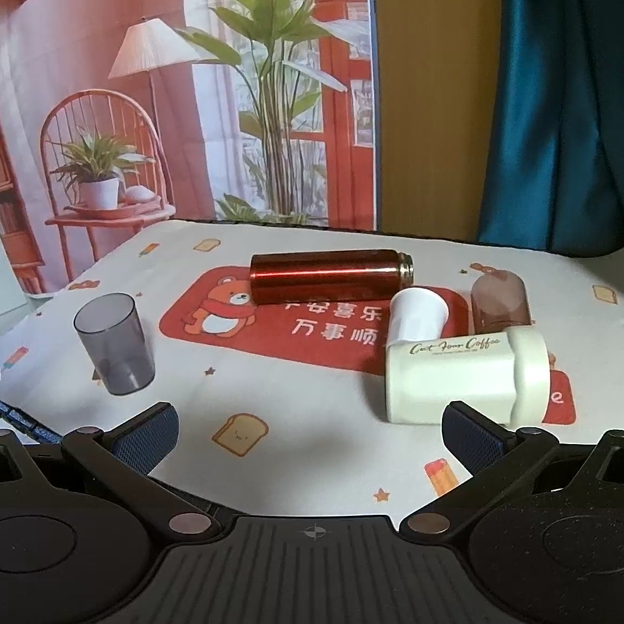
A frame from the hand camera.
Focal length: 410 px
What's the camera's distance to the small white cup at pixel (x=418, y=310)? Report lengths in mm. I'd estimate 404 mm.
would the red metal tumbler at pixel (x=316, y=276) be more than 100 mm across
Return a boolean. false
What distance is the red metal tumbler at pixel (x=316, y=276) from the camera at? Report lengths in mm. It's roughly 495 mm from the lens.
